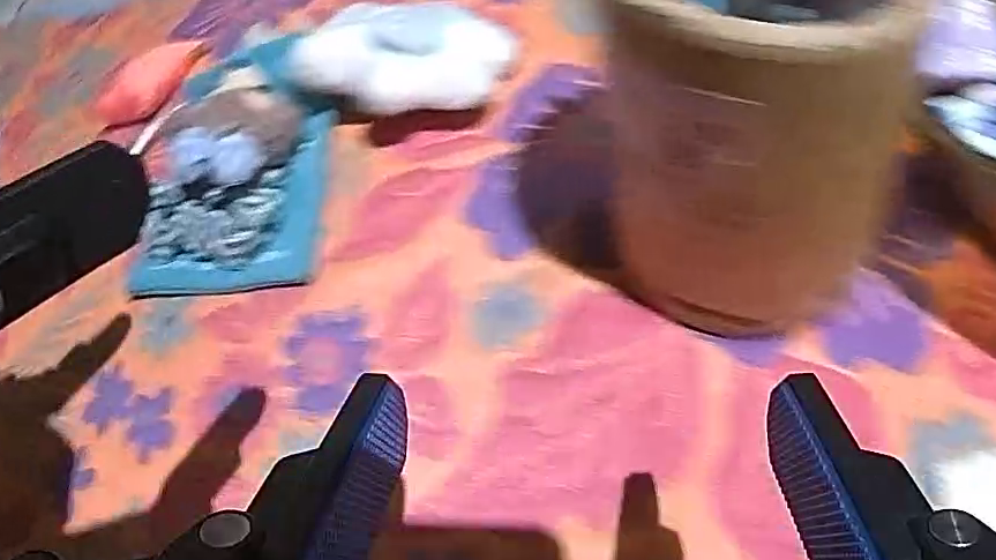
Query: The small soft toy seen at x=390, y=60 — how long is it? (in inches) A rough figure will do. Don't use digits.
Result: four inches
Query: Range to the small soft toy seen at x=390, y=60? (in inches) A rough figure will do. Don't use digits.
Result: eleven inches
